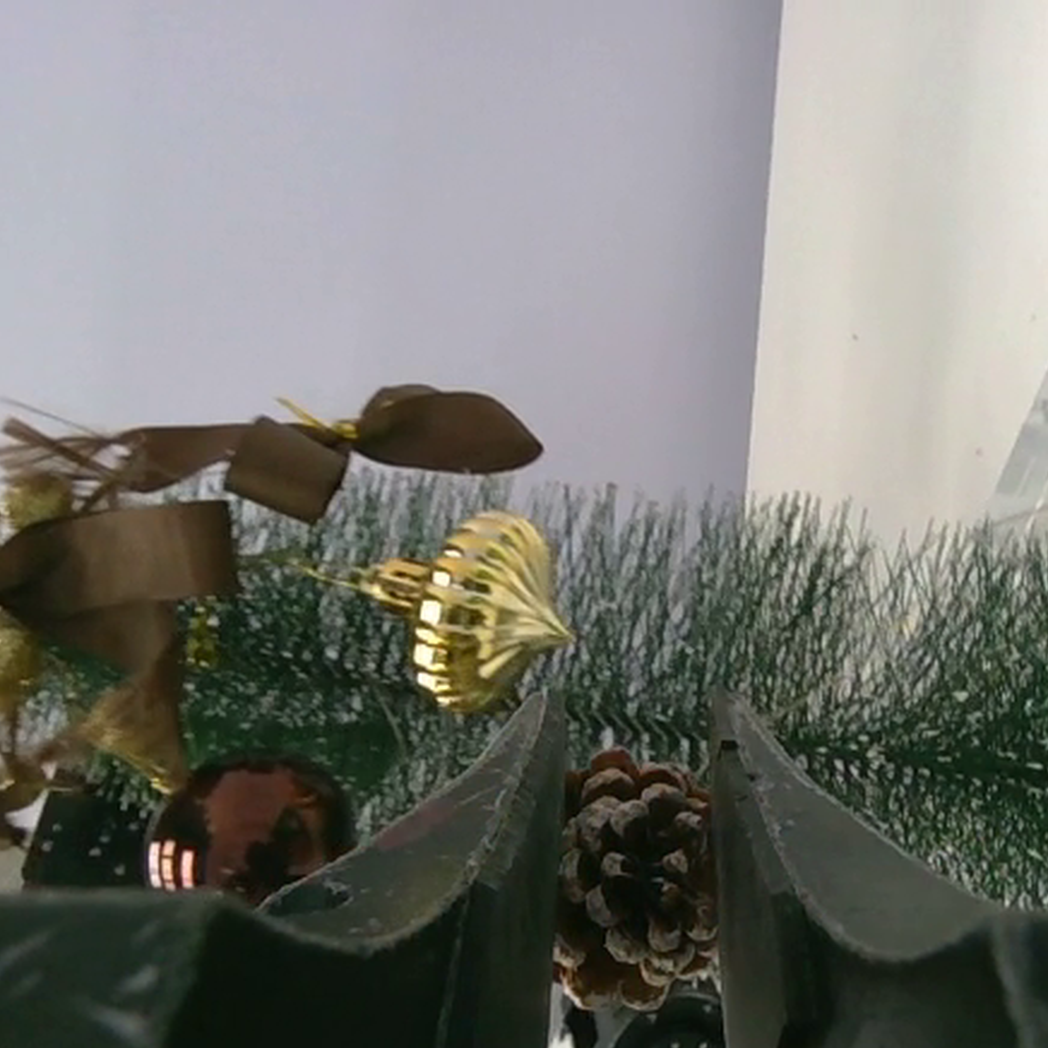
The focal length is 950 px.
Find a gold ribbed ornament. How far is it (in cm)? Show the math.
Position in the image: (474, 606)
Opposite edges: (411, 648), (551, 555)
Apparent size = √((551 − 411)² + (648 − 555)²) = 168 px
Physical size ≈ 3.2 cm
Depth = focal length × physical size / apparent size = 950 × 3.2 / 168 = 18.1 cm
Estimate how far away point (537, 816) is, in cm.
9.9
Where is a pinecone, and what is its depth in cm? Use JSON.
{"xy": [633, 876], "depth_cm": 12.8}
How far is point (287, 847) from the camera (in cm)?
17.0
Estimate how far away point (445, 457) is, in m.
0.241
